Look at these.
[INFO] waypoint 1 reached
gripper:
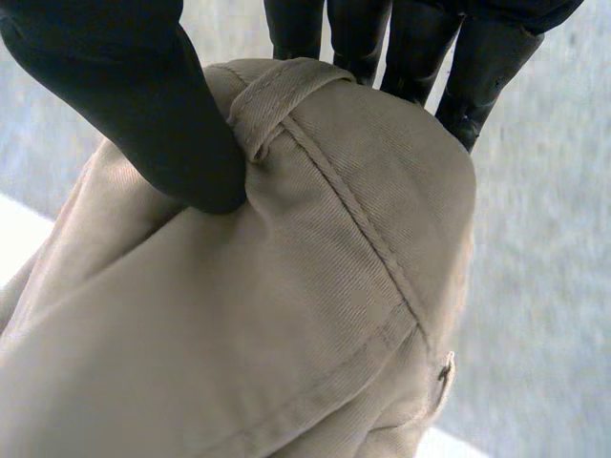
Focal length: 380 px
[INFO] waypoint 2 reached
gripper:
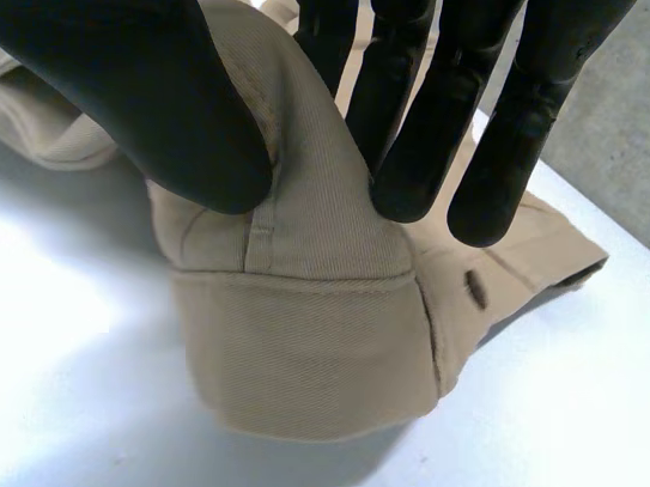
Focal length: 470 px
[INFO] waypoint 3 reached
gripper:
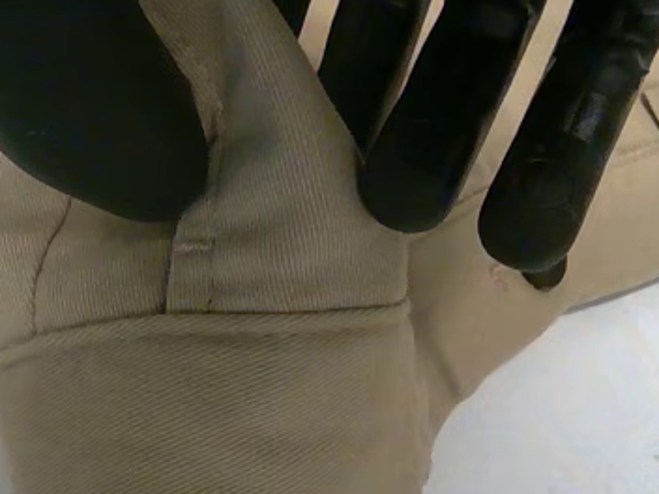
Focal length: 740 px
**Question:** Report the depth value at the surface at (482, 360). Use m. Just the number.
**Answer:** 0.185

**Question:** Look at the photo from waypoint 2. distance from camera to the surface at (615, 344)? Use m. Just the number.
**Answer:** 0.338

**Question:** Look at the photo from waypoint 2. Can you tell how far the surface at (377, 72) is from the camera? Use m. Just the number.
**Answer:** 0.137

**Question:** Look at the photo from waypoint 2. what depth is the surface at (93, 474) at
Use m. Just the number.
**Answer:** 0.142

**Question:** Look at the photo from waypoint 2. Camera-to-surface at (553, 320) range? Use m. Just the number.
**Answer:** 0.317

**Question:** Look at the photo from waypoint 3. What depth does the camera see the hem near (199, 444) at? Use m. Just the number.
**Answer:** 0.114

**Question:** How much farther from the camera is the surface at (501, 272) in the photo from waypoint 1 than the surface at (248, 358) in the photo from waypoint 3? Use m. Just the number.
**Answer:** 0.430

